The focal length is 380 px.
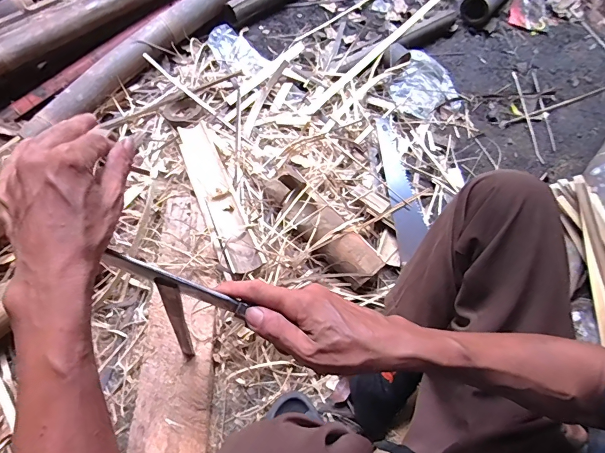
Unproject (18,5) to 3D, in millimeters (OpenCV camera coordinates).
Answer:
(-710, -555, 947)

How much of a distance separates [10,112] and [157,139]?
13.75 inches

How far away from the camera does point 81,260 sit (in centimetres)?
26.2

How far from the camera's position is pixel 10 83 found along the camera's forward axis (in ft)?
2.873

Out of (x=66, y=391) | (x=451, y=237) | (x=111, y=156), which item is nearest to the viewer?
(x=66, y=391)

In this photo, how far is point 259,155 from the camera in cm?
88.4

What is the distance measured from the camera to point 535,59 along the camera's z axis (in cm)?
109.4

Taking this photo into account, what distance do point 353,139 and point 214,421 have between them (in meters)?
0.659

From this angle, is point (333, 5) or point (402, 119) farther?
point (333, 5)

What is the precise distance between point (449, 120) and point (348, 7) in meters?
0.488

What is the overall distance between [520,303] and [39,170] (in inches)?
19.98

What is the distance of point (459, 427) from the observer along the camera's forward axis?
47.1 centimetres

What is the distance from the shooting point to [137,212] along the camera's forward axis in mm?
822

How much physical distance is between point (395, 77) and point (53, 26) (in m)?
0.846

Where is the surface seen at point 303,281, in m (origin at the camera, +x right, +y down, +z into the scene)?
(0.002, 0.109, 0.742)

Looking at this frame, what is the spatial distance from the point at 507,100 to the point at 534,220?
2.401ft

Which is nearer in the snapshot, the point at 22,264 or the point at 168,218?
the point at 22,264

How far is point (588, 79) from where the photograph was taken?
3.518ft

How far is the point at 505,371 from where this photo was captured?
326mm

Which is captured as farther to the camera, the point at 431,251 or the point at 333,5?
the point at 333,5

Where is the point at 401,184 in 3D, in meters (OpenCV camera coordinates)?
(0.229, -0.099, 0.879)

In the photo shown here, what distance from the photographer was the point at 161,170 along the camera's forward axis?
2.785 feet

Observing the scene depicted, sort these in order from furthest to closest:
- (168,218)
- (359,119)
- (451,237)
(359,119)
(168,218)
(451,237)
